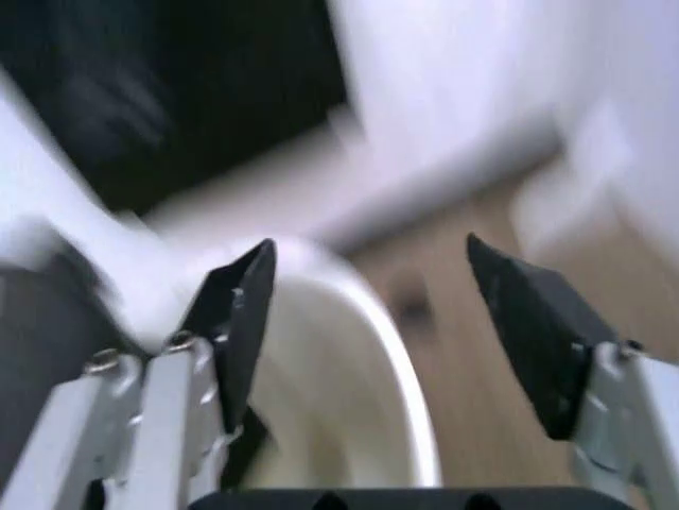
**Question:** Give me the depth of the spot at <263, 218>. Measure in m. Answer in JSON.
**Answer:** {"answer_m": 0.540}

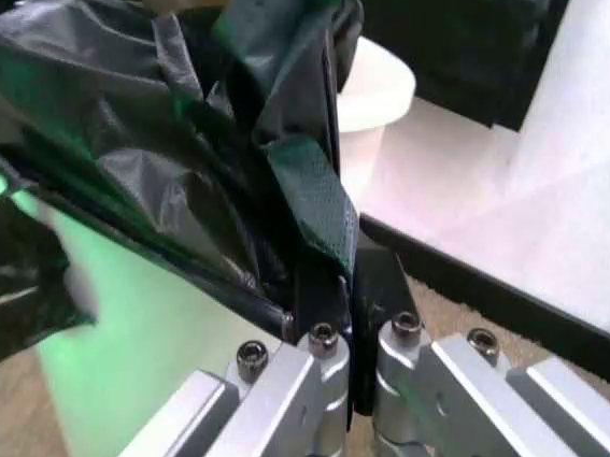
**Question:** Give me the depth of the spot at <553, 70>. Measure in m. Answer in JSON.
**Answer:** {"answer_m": 0.410}

